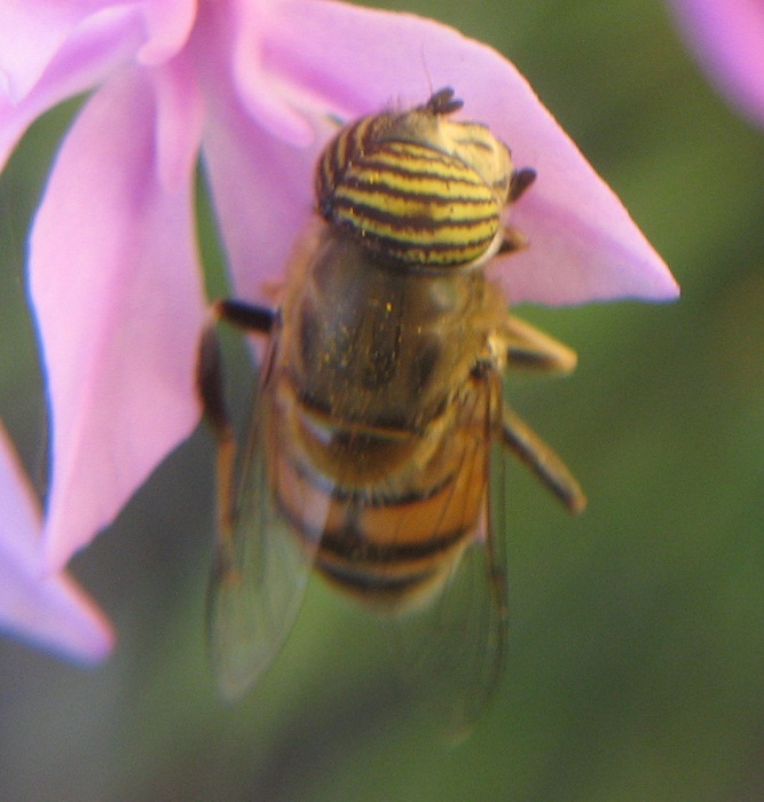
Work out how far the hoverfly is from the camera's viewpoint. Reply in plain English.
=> The picture puts the hoverfly at a depth of 1.8 in.
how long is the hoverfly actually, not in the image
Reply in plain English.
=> The span of the hoverfly along its longest direction is 0.6 in.
